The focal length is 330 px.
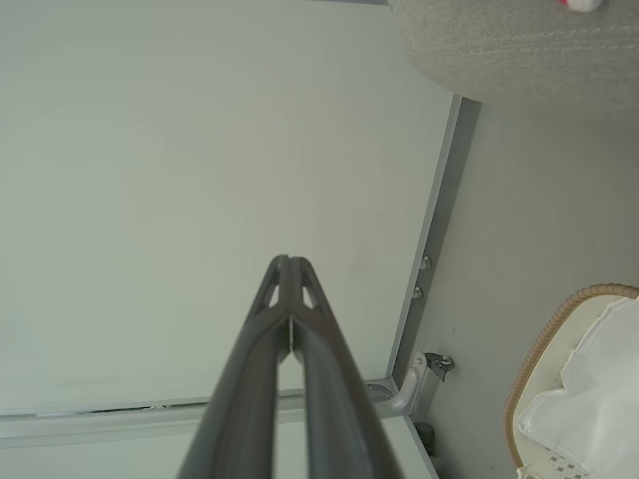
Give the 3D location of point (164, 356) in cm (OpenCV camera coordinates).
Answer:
(-40.3, 30.9, 81.1)

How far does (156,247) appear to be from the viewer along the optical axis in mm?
668

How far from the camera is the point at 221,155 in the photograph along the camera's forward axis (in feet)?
2.019

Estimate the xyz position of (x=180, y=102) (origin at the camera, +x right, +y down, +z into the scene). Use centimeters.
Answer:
(-24.7, -24.7, 55.6)

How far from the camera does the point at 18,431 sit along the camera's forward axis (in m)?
0.752

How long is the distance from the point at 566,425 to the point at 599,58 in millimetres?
455

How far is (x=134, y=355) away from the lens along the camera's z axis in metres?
0.790

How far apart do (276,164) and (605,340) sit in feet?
1.786

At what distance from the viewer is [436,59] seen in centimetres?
30.2

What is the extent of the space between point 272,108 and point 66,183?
420mm

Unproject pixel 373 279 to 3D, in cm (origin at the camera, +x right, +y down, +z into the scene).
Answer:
(13.2, 9.8, 83.0)

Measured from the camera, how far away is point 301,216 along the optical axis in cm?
71.1

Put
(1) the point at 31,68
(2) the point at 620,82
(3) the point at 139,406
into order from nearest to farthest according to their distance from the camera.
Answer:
(2) the point at 620,82
(1) the point at 31,68
(3) the point at 139,406

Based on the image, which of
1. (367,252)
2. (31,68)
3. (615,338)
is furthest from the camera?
(367,252)

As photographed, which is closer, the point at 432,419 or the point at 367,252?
the point at 367,252

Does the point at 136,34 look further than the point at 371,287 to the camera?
No

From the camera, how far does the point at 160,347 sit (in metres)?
0.796

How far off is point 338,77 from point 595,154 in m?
0.405

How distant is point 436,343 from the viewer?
0.888m

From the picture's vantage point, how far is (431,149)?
69.7 cm

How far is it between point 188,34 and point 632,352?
742 mm

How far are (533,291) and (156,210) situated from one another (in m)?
0.714

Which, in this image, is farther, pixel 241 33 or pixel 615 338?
pixel 241 33
